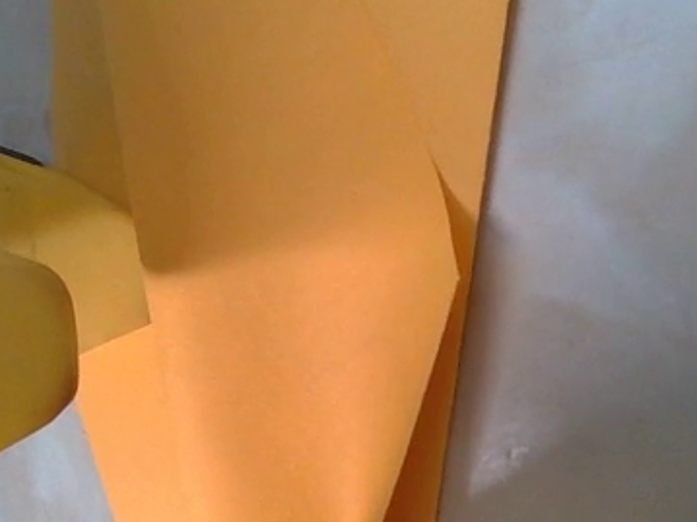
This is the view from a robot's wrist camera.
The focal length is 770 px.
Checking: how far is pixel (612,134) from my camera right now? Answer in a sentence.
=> Its depth is about 6.6 centimeters.
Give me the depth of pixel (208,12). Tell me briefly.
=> Depth: 10.0 centimeters.
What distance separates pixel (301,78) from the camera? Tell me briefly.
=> 8.8 centimeters from the camera.
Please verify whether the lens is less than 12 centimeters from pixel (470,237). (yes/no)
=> yes
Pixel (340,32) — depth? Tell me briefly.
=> 8.4 centimeters.
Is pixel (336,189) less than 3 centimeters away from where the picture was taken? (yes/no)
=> no
